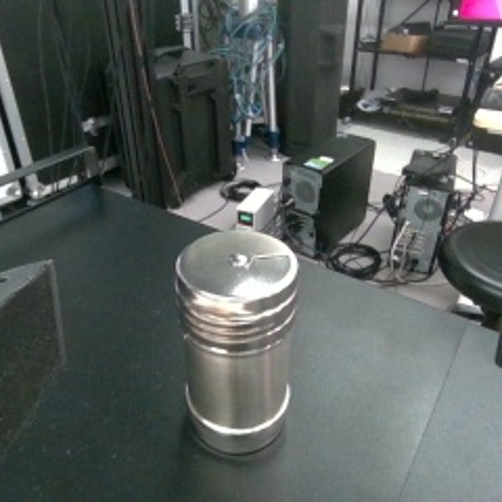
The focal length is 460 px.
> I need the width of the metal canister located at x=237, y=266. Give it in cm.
Approx. 4 cm
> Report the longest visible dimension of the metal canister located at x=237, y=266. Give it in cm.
Approx. 9 cm
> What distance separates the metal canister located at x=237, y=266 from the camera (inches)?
Approx. 6 in
